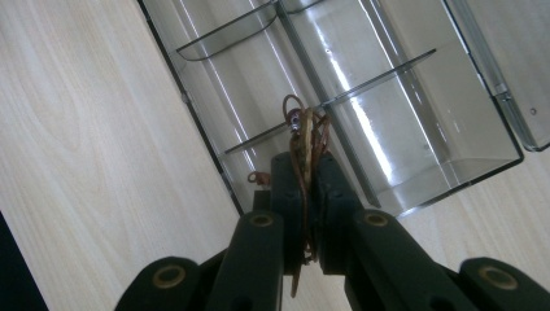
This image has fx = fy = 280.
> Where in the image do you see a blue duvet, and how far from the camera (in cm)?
No blue duvet in view
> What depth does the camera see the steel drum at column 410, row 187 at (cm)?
Steel drum not found
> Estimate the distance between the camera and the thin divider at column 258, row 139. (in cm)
17.0
